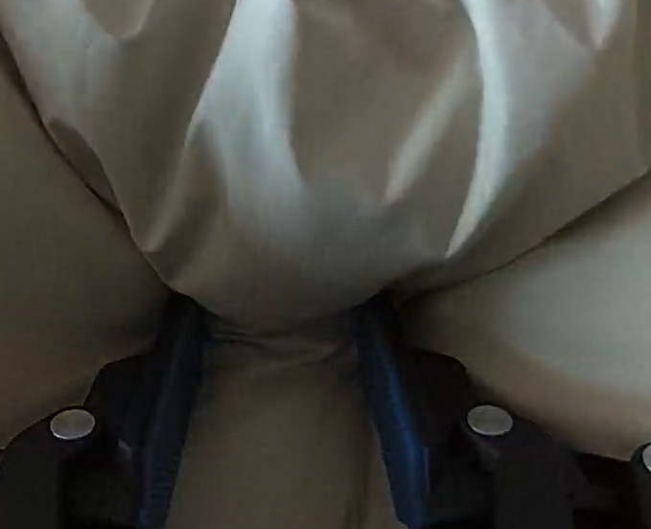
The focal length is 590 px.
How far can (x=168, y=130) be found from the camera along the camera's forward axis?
89mm

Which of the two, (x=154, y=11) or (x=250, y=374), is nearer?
(x=154, y=11)

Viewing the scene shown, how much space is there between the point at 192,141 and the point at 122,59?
1.7cm

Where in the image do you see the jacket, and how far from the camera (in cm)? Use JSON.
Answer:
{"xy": [285, 80], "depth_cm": 8.3}

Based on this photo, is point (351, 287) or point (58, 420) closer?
point (58, 420)

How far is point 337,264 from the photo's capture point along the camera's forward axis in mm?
94

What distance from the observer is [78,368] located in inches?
3.68

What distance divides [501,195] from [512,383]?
1.32 inches

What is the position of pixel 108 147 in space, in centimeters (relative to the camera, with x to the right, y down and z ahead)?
(-3.4, -1.8, 8.6)

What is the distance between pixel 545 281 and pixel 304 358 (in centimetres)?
4.7

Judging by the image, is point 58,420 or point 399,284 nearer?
point 58,420

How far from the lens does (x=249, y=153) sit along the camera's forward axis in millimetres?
86

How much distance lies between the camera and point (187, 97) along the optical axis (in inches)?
3.51

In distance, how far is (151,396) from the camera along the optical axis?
82 mm

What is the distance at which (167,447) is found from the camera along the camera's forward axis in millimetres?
79

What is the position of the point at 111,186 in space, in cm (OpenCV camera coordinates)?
(-3.4, -1.2, 9.0)

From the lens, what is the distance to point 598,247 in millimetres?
105

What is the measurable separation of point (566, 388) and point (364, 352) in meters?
0.036
